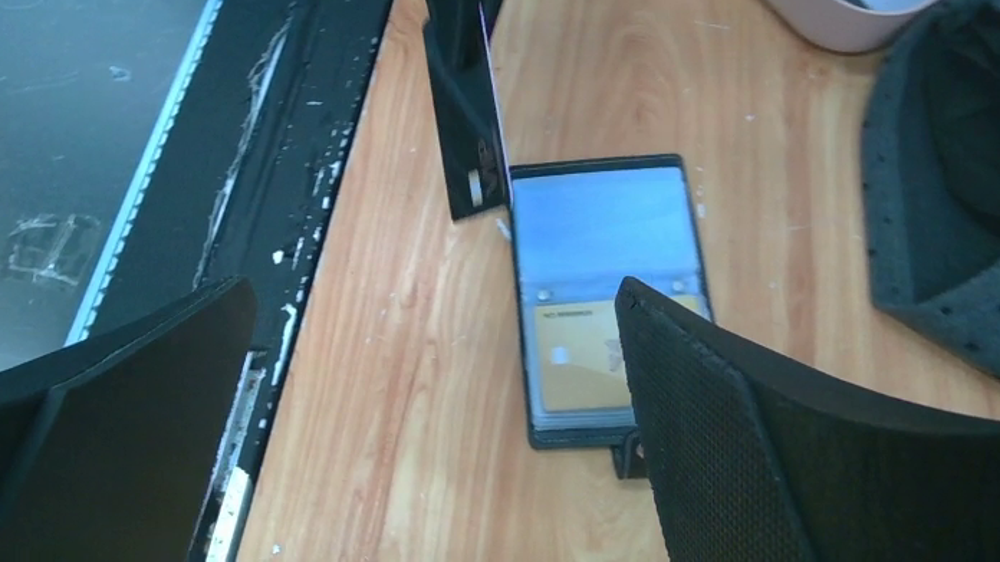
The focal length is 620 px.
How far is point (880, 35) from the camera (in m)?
0.361
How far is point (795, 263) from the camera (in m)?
0.336
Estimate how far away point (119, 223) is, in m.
0.375
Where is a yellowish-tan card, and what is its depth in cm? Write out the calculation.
Position in the image: (576, 325)
Edges: (577, 303), (586, 408)
Size in pixels = sqrt((586 - 577)**2 + (408 - 303)**2) = 105 px
Physical size ~ 5.2 cm
Depth = focal length * physical size / size in pixels = 620 * 5.2 / 105 = 30.7 cm
